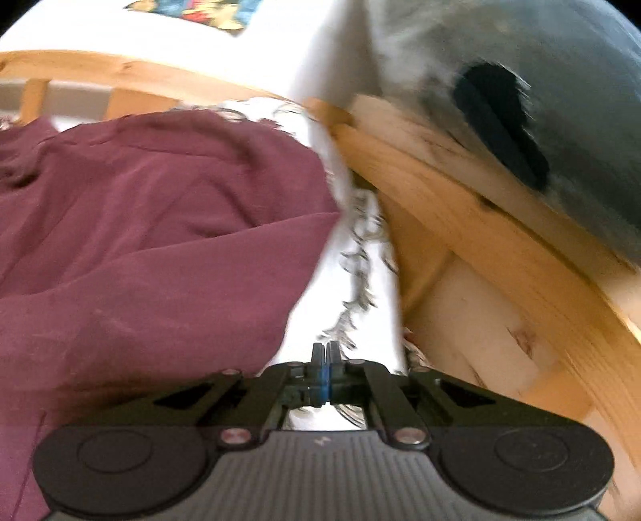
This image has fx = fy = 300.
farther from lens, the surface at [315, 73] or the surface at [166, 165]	the surface at [315, 73]
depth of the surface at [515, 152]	154 mm
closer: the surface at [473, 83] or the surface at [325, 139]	the surface at [473, 83]
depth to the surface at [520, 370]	196 mm
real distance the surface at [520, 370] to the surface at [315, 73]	562 mm
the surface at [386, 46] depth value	278 mm
